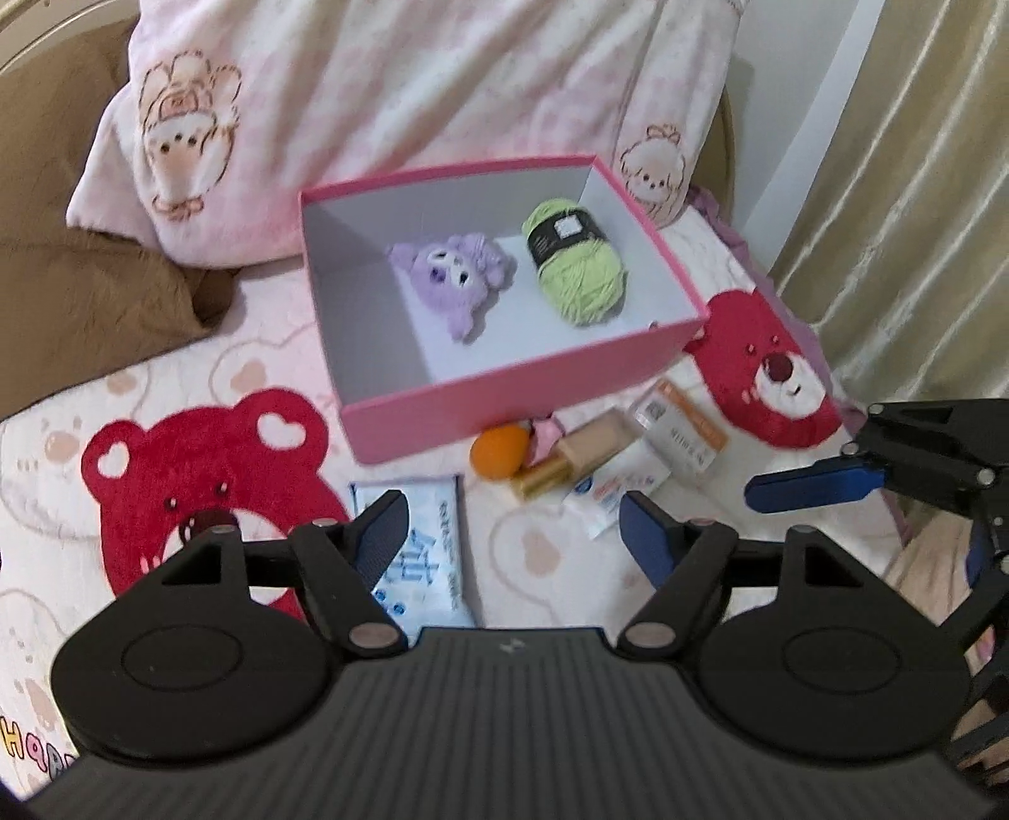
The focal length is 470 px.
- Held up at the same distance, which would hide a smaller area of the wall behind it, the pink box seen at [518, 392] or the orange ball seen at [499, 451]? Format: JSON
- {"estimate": "the orange ball"}
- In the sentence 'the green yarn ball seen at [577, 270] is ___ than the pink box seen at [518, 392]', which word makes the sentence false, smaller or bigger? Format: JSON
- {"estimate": "bigger"}
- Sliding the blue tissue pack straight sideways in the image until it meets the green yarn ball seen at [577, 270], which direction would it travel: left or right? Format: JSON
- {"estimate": "right"}
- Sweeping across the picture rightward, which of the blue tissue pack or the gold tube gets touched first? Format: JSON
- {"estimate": "the blue tissue pack"}
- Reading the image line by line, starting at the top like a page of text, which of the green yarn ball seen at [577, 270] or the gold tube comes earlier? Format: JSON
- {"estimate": "the green yarn ball"}
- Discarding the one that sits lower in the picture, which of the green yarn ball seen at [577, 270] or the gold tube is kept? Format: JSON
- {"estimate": "the green yarn ball"}
